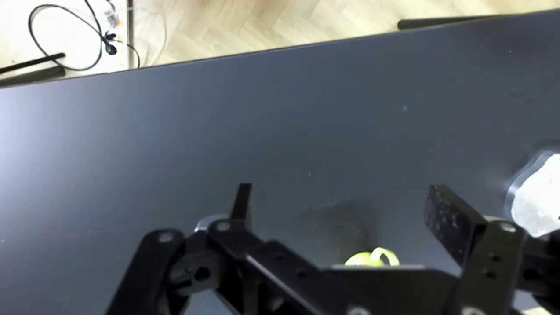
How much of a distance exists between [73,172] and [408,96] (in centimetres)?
54.0

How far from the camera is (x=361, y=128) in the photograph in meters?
0.537

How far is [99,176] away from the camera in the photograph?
503 millimetres

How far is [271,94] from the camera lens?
495 millimetres

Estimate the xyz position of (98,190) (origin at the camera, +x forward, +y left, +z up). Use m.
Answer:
(0.510, 0.286, -0.052)

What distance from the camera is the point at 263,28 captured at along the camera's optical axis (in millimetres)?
1137

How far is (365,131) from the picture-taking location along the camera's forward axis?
0.541 meters

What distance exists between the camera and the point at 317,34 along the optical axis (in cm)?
116.9

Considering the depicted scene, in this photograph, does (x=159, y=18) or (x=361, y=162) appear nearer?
(x=361, y=162)

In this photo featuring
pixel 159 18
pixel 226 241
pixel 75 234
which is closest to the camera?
pixel 226 241

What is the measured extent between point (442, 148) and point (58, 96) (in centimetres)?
61.7

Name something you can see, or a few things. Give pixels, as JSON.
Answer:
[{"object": "mug", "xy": [361, 259]}]

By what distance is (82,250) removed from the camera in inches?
21.29

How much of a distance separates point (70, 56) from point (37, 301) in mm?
846

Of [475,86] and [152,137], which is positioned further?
[475,86]

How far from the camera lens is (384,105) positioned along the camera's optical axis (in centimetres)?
52.8

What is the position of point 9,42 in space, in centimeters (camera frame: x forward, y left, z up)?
(107.2, 89.1, 37.8)

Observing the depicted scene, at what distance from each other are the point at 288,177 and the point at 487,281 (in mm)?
471
